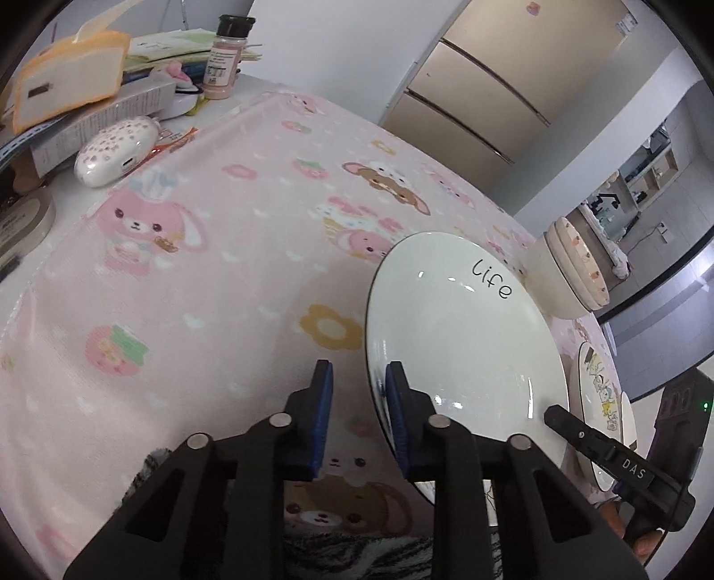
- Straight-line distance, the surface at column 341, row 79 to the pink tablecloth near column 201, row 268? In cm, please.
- 150.1 cm
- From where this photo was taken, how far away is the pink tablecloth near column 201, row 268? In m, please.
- 0.128 m
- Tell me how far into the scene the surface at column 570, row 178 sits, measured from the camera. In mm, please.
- 898 mm
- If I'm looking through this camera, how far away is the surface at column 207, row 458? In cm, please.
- 5.8 cm
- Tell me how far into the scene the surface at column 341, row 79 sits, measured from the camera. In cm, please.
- 110.6 cm
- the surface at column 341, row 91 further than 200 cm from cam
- No
